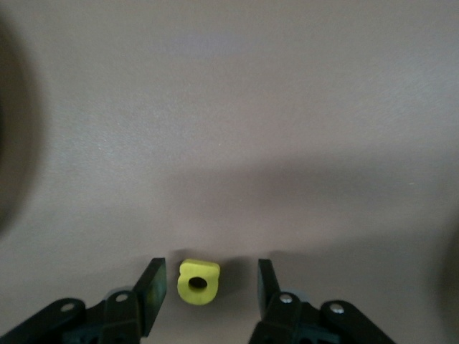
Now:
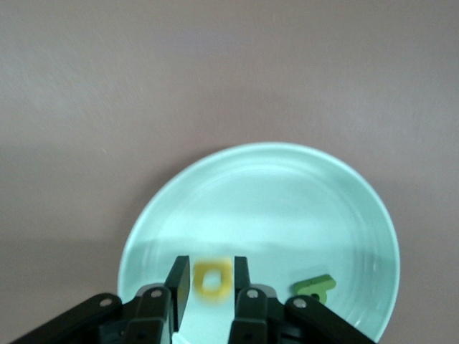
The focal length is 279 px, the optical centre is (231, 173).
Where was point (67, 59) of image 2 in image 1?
[355, 96]
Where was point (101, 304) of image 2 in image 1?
on the gripper
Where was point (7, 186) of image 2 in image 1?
[322, 249]
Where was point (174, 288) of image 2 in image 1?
on the gripper
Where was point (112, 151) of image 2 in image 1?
[422, 182]
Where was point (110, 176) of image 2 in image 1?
[425, 210]
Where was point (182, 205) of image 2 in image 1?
out of view
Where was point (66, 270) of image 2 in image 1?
[399, 328]
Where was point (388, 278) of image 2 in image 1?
out of view
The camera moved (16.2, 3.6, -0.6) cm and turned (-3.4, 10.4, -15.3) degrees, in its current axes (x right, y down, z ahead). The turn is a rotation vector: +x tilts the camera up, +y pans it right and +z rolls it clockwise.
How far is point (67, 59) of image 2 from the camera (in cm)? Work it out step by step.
Match in image 1: (355, 96)
Lens distortion: small
With the camera's turn undone = (355, 96) rotated by (3.4, -10.4, 15.3) degrees = (317, 111)
Parallax in x = 317 - 67 = 250 px
Pixels from centre = 317 - 231 = 86 px
Depth = (focal length × move right - pixels from centre × move ahead) / parallax = (279 × 16.2 - 86 × (-0.6)) / 250 = (4519.8 - (-51.6)) / 250 = 4571.4 / 250 = 18.3 cm
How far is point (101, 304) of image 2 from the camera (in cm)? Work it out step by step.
Match in image 1: it moves with the camera, so can't triangulate
Estimated depth ≈ 10.8 cm
